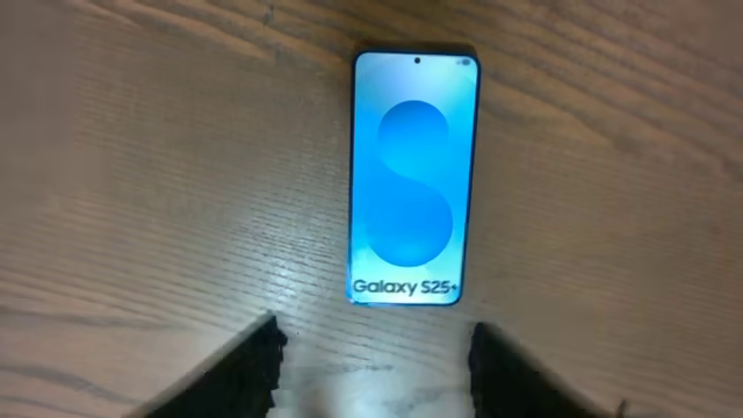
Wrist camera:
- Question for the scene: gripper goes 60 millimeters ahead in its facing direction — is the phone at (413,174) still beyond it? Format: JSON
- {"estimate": true}
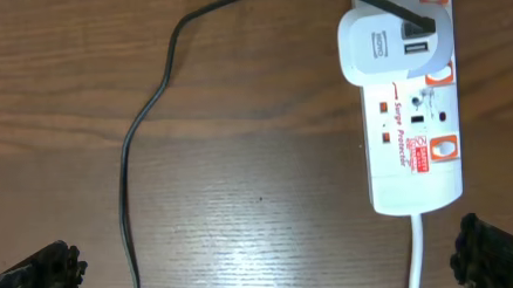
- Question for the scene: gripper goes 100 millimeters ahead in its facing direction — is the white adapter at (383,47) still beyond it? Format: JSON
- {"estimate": true}
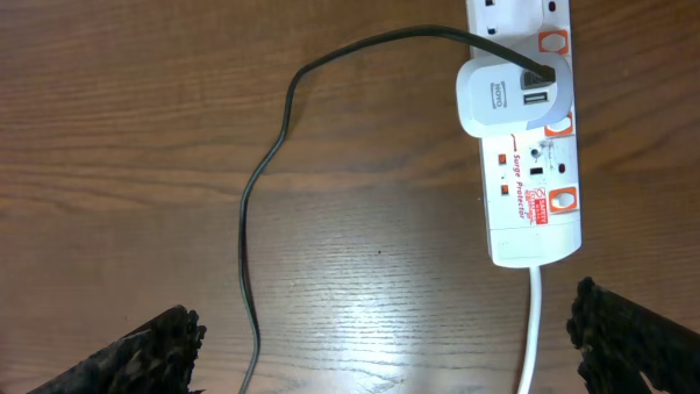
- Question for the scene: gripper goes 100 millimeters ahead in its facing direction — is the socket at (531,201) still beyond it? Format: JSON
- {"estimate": true}
